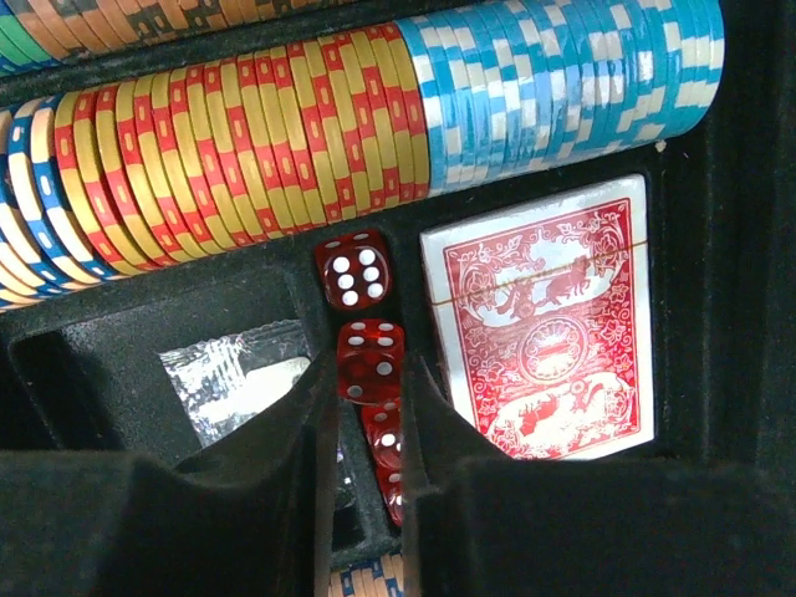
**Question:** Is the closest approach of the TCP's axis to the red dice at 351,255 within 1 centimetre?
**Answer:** No

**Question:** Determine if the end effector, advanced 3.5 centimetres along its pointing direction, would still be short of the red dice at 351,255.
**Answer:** No

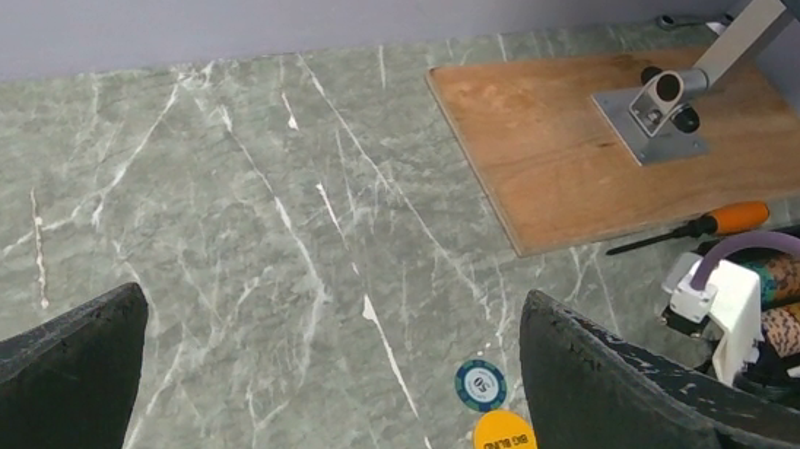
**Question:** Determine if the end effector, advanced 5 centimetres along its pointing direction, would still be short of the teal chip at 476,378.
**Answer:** Yes

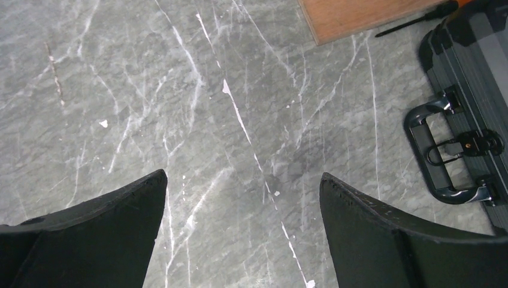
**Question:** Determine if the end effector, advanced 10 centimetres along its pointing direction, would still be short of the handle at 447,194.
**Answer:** No

